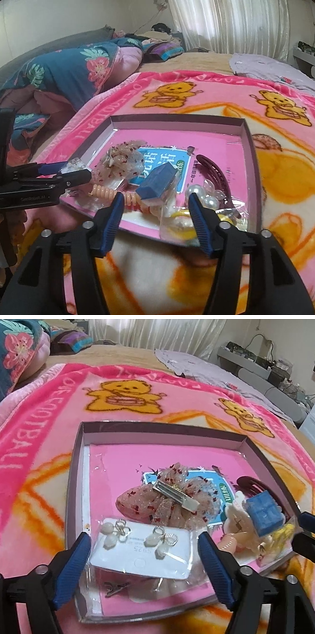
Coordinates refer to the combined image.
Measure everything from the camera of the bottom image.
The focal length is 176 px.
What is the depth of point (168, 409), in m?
0.356
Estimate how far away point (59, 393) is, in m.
0.341
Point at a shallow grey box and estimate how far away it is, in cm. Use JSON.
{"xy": [166, 428], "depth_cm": 25.3}
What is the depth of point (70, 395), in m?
0.342
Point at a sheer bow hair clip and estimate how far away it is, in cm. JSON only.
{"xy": [172, 498], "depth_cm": 15.3}
